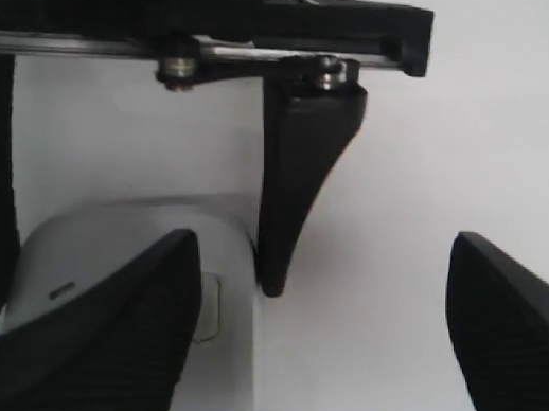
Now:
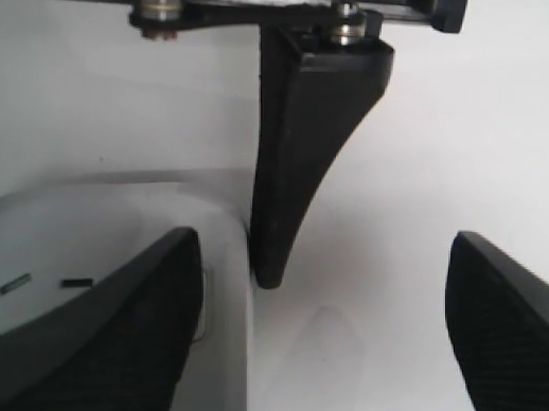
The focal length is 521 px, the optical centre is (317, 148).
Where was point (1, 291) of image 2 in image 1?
[51, 297]
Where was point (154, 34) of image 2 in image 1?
[175, 87]
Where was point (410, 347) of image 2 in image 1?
[398, 348]
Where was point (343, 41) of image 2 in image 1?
[326, 87]
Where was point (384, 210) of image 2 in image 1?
[375, 227]
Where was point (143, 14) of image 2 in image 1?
[166, 72]
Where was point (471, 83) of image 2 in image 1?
[453, 114]
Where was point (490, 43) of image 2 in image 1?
[471, 78]
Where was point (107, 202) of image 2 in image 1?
[136, 222]
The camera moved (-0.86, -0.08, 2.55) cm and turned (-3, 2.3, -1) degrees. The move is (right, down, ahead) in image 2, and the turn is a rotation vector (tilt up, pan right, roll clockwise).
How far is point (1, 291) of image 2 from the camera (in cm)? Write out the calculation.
In image 1: (51, 297)
Lens distortion: small
With the camera's turn undone = (51, 297) rotated by (3, -2.3, 1) degrees = (26, 266)
Parallax in x = 26 - 1 = 25 px
Pixels from centre = 26 - 317 = -291 px
Depth = (focal length * move right - pixels from centre * move ahead) / parallax = (521 * (-0.86) - (-291) * 2.55) / 25 = (-448.06 - (-742.05)) / 25 = 293.99 / 25 = 11.8 cm
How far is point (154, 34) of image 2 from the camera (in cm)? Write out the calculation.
In image 1: (175, 87)
Lens distortion: small
With the camera's turn undone = (175, 87) rotated by (3, -2.3, 1) degrees = (152, 56)
Parallax in y = 56 - 34 = 22 px
Pixels from centre = 56 - 148 = -92 px
Depth = (focal length * move down - pixels from centre * move ahead) / parallax = (521 * (-0.08) - (-92) * 2.55) / 22 = (-41.68 - (-234.6)) / 22 = 192.92 / 22 = 8.8 cm
